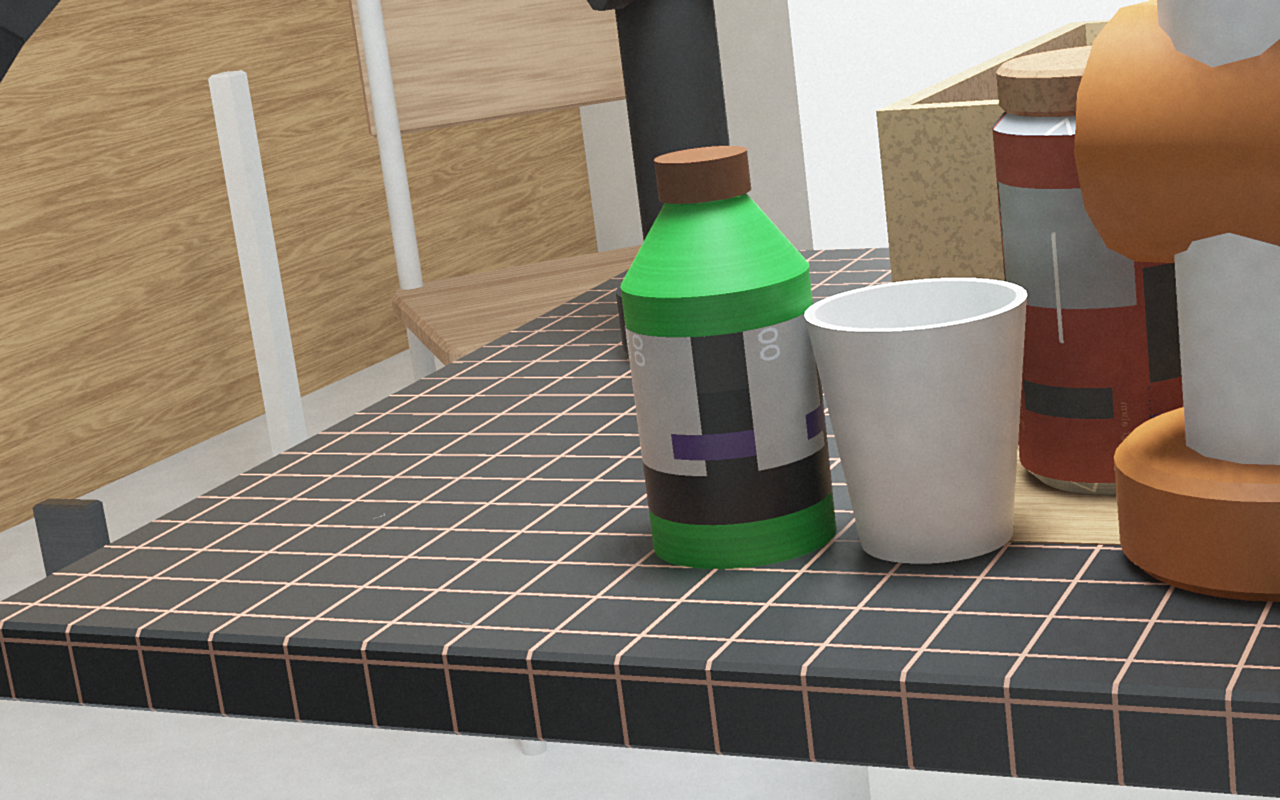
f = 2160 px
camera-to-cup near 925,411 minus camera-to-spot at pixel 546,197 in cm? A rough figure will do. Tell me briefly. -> Around -423 centimeters, I think.
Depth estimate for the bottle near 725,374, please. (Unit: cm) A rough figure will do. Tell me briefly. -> Approximately 68 centimeters.
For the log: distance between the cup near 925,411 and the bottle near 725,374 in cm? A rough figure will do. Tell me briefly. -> About 6 centimeters.
